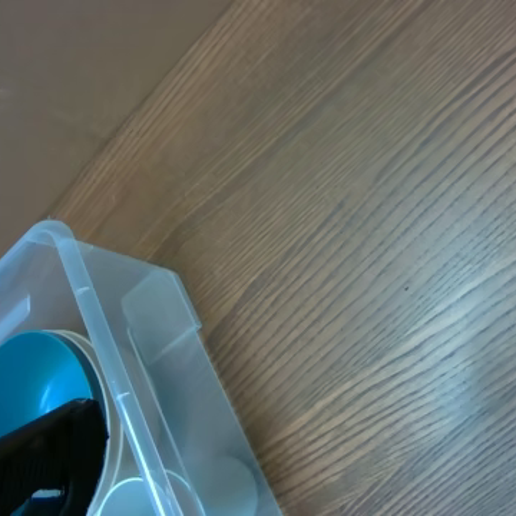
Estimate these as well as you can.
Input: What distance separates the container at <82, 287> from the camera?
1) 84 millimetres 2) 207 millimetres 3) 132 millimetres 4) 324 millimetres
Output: 4) 324 millimetres
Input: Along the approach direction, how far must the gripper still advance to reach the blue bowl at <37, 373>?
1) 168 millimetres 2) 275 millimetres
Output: 2) 275 millimetres
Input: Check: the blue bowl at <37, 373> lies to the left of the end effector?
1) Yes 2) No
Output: 1) Yes
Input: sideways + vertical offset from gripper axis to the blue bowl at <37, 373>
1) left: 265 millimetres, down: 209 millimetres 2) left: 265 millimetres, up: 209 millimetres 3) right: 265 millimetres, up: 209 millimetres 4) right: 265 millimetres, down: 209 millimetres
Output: 1) left: 265 millimetres, down: 209 millimetres
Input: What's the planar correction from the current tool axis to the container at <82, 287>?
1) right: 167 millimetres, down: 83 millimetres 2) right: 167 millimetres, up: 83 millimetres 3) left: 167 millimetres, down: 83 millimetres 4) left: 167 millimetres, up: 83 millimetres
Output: 3) left: 167 millimetres, down: 83 millimetres
